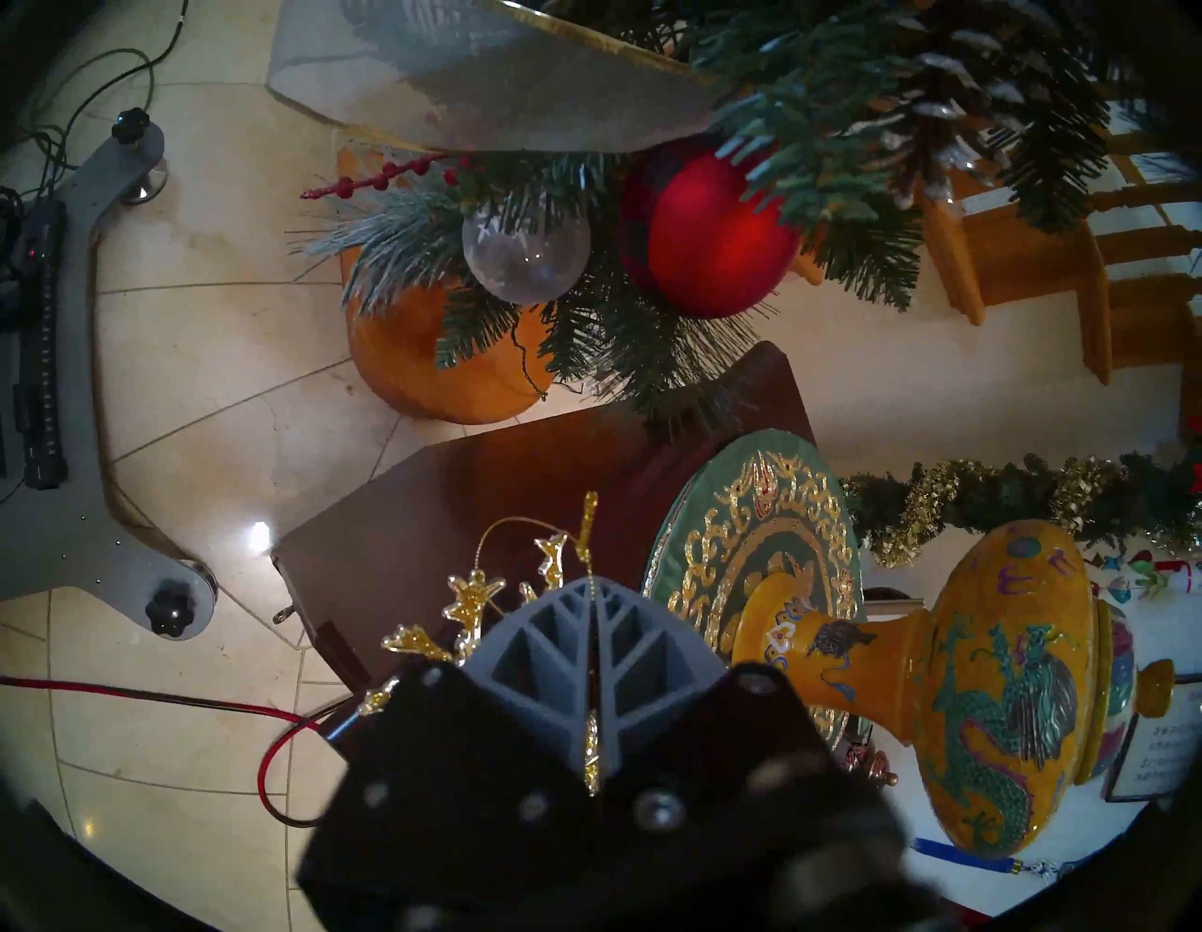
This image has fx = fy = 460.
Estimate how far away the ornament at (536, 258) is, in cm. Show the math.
True span ≈ 7.4 cm
Edges: (463, 252), (586, 263)
Span in pixels = √((586 - 463)² + (263 - 252)²) = 123 px
Depth = focal length × true span / span in pixels = 460 × 7.4 / 123 = 27.7 cm
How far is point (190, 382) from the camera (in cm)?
60.0
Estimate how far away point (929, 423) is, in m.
0.794
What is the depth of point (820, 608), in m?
0.301
